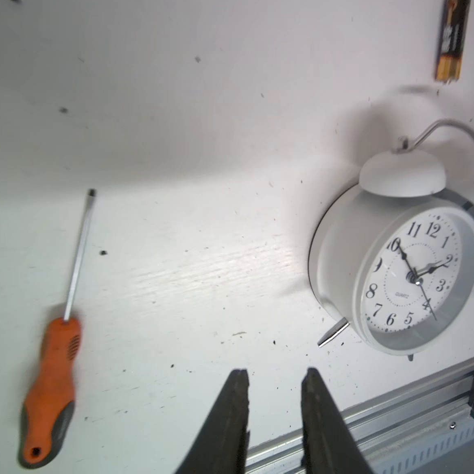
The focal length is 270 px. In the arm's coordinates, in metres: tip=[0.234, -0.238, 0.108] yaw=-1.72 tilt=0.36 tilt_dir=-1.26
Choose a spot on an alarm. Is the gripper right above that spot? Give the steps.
Alarm: at (398, 274)
Where the gripper would land: (227, 260)
Gap right in the picture: about 0.117 m
Gap up in the picture: about -0.014 m
Picture right, in the arm's axes = (cos(yaw), sin(yaw)) = (cos(-1.72), sin(-1.72)) = (-0.149, -0.989)
Picture up, in the arm's axes = (-sin(yaw), cos(yaw)) = (0.989, -0.149)
Move = gap right * picture right + gap up * picture up = 0.117 * (-0.149, -0.989) + (-0.014) * (0.989, -0.149) = (-0.031, -0.114) m
Goal = tip + move = (0.234, -0.238) + (-0.031, -0.114) = (0.203, -0.352) m
Distance to move = sqrt((-0.031)^2 + (-0.114)^2) = 0.118 m
Lined up (within 0.02 m)? 0.118 >= 0.02, so no
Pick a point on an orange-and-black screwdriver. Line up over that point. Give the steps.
Orange-and-black screwdriver: at (52, 383)
Where the gripper would land: (227, 260)
Gap right in the picture: about -0.105 m
Gap up in the picture: about -0.050 m
Picture right, in the arm's axes = (cos(yaw), sin(yaw)) = (cos(-1.72), sin(-1.72)) = (-0.149, -0.989)
Picture up, in the arm's axes = (-sin(yaw), cos(yaw)) = (0.989, -0.149)
Move = gap right * picture right + gap up * picture up = -0.105 * (-0.149, -0.989) + (-0.050) * (0.989, -0.149) = (-0.034, 0.111) m
Goal = tip + move = (0.234, -0.238) + (-0.034, 0.111) = (0.200, -0.127) m
Distance to move = sqrt((-0.034)^2 + 0.111^2) = 0.116 m
Lined up before moving (within 0.02 m)? 0.116 >= 0.02, so no
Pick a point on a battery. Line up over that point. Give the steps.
Battery: at (451, 37)
Where the gripper would land: (227, 260)
Gap right in the picture: about 0.156 m
Gap up in the picture: about 0.135 m
Picture right, in the arm's axes = (cos(yaw), sin(yaw)) = (cos(-1.72), sin(-1.72)) = (-0.149, -0.989)
Picture up, in the arm's axes = (-sin(yaw), cos(yaw)) = (0.989, -0.149)
Move = gap right * picture right + gap up * picture up = 0.156 * (-0.149, -0.989) + 0.135 * (0.989, -0.149) = (0.110, -0.174) m
Goal = tip + move = (0.234, -0.238) + (0.110, -0.174) = (0.344, -0.412) m
Distance to move = sqrt(0.110^2 + (-0.174)^2) = 0.206 m
Lined up before moving (within 0.02 m)? 0.206 >= 0.02, so no
